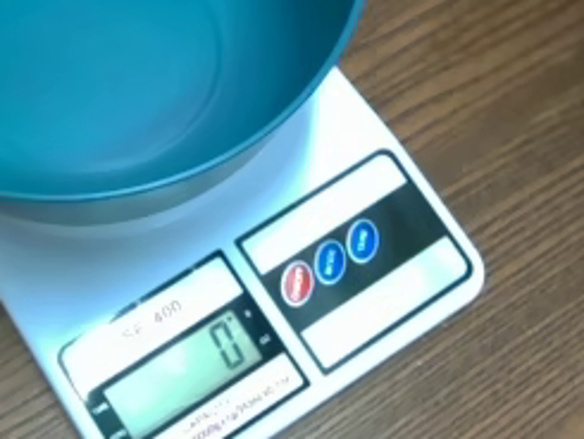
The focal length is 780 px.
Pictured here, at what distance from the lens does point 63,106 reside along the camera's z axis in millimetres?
265

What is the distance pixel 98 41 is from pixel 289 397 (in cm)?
14.2

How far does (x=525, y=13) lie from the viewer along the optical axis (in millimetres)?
352

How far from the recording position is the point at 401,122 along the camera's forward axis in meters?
0.32

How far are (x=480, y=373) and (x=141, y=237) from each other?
130mm

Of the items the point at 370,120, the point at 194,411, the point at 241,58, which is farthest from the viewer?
the point at 370,120

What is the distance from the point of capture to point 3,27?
27.0cm

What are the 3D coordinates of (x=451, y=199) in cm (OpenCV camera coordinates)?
(5.9, -0.7, 31.5)

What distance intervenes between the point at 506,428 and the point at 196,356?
113 millimetres

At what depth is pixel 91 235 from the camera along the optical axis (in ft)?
0.86

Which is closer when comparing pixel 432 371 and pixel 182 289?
pixel 182 289

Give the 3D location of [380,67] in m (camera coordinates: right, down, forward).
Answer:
(0.034, -0.062, 0.332)

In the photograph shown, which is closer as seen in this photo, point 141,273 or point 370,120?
point 141,273

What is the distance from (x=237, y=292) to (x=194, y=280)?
0.01 m

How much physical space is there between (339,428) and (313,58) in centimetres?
12.8

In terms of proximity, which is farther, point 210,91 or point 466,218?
point 466,218

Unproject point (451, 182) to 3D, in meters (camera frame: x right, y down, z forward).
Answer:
(0.060, -0.014, 0.317)

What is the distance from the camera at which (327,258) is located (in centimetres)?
27.8

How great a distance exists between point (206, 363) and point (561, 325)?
0.13 meters

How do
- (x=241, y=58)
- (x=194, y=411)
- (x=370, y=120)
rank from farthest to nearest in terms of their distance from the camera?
1. (x=370, y=120)
2. (x=241, y=58)
3. (x=194, y=411)

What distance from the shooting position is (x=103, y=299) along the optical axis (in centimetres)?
25.7

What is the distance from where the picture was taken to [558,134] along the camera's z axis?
332mm

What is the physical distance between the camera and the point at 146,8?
0.28 m
